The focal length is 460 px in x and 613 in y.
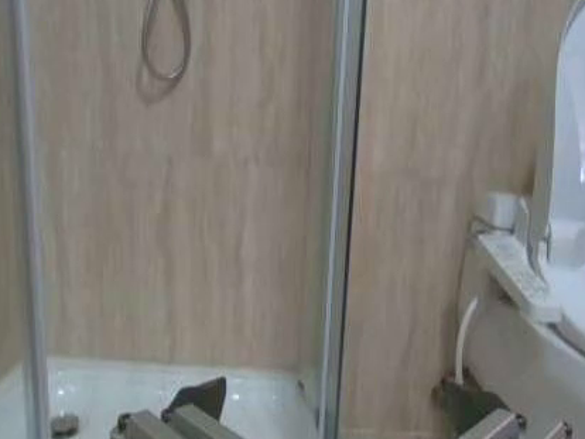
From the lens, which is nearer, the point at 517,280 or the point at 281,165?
the point at 517,280

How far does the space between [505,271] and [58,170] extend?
109.6 cm

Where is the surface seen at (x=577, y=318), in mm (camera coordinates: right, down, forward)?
(542, 141, 843)

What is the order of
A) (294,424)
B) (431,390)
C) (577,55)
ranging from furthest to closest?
1. (431,390)
2. (294,424)
3. (577,55)

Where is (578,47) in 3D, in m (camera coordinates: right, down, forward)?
(0.632, -0.285, 0.994)

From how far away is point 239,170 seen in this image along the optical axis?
1241 millimetres

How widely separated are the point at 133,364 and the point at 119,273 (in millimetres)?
197

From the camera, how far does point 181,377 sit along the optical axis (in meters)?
1.251

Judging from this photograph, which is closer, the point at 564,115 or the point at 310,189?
the point at 564,115

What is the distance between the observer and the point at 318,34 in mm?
1192

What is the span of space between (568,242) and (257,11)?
2.766 ft

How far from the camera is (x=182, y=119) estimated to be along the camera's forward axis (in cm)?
122.4

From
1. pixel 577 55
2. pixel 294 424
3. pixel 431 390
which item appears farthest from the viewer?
pixel 431 390

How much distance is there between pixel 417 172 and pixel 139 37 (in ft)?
2.541

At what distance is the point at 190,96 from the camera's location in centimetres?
121.7

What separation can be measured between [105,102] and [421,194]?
2.807 ft

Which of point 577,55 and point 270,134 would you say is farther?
point 270,134

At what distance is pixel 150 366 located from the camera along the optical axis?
1.288 m

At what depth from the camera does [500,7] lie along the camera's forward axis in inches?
47.99

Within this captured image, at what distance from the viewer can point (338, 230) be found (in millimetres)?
872

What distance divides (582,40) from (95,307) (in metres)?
1.294

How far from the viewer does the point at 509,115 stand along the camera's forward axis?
1250 mm

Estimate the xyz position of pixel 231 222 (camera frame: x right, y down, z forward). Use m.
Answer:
(-0.161, 0.006, 1.255)
